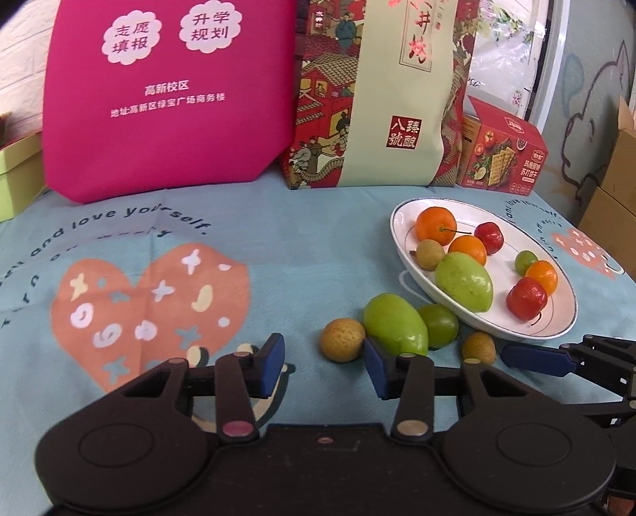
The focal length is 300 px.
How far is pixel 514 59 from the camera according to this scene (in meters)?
0.43

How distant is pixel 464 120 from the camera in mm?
382

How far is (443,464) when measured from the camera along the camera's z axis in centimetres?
4.8

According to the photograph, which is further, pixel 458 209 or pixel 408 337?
pixel 458 209

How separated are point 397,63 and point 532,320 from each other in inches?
11.38

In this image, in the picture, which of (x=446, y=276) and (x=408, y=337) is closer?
(x=408, y=337)

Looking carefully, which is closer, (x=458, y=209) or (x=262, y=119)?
(x=262, y=119)

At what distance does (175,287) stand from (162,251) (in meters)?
0.04

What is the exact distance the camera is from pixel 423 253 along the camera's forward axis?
23.6cm

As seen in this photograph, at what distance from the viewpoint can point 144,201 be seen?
0.852 ft

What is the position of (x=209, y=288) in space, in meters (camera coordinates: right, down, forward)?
(-0.076, 0.011, 0.184)

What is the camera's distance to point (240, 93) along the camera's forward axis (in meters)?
0.26

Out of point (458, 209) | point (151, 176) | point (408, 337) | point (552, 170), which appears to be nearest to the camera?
point (408, 337)

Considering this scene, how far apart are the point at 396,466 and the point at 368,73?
0.32 m

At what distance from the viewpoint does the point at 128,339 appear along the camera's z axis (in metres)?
0.14

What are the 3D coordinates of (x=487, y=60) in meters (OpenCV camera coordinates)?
(0.341, -0.447, 0.434)

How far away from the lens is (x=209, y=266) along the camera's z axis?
19.2 cm

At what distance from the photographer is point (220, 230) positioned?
0.796ft

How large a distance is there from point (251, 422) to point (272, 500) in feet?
0.08

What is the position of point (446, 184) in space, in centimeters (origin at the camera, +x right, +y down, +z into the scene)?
(18.0, -13.0, 40.1)

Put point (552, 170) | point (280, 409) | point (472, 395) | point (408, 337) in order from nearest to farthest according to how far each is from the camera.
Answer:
point (472, 395) < point (280, 409) < point (408, 337) < point (552, 170)

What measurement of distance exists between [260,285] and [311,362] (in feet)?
0.21

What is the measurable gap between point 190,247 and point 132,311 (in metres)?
0.06
